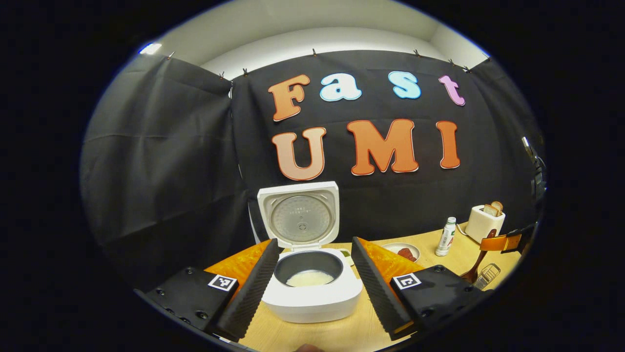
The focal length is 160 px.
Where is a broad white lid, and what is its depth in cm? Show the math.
Location: (298, 206)
Endpoints: (262, 220), (338, 213)
Size in the image = sqrt((338 - 262)**2 + (220 - 213)**2) = 76 px
True size ~ 23.6 cm
Distance from the camera = focal length * true size / size in the image = 160 * 23.6 / 76 = 49.7 cm
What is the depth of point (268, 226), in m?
0.465
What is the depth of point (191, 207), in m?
0.565
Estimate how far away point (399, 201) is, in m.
0.719
